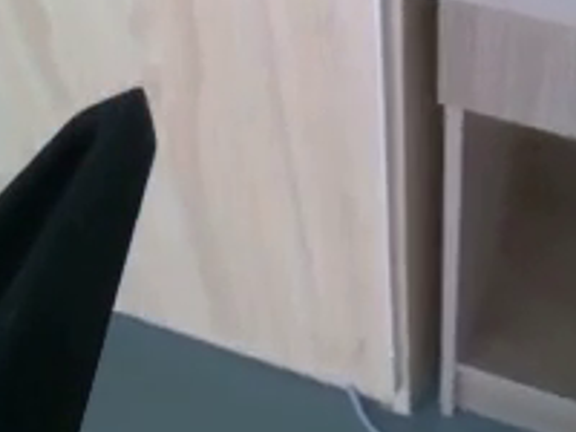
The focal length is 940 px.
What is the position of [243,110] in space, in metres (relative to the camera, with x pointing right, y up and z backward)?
(-0.031, 0.078, -0.717)

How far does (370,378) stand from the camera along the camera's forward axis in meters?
0.953

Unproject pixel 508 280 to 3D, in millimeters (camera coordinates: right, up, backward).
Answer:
(233, -69, -986)

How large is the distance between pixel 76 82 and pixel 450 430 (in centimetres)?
53.2

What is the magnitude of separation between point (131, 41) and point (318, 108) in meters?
0.146

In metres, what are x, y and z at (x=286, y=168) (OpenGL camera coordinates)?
(0.001, 0.037, -0.749)

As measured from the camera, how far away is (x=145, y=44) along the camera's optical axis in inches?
27.72

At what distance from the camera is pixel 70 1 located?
70.2 centimetres

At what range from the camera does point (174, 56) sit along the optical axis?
0.700 metres

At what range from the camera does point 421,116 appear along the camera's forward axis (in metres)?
0.697

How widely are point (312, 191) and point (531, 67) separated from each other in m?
0.232

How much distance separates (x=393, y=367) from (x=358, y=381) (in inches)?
2.28

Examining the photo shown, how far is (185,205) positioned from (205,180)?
5.2 centimetres

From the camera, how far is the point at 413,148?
2.326 ft

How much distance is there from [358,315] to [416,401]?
188 millimetres

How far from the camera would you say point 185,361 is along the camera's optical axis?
3.593 feet

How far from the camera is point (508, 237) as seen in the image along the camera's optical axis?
0.995m

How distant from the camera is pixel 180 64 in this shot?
0.706 meters
